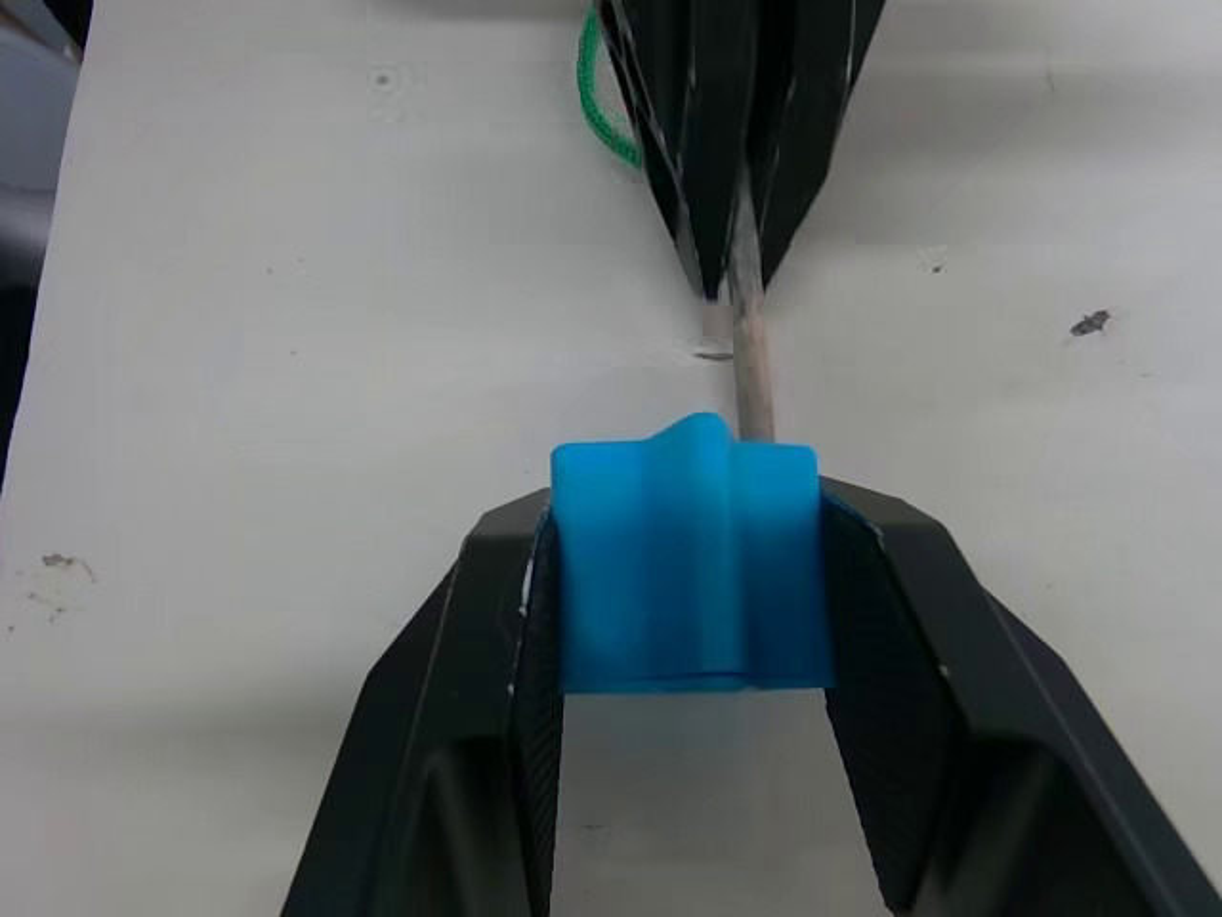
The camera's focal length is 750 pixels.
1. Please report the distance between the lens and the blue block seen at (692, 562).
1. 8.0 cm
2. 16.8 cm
1.
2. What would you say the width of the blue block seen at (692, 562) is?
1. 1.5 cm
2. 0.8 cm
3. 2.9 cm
3.
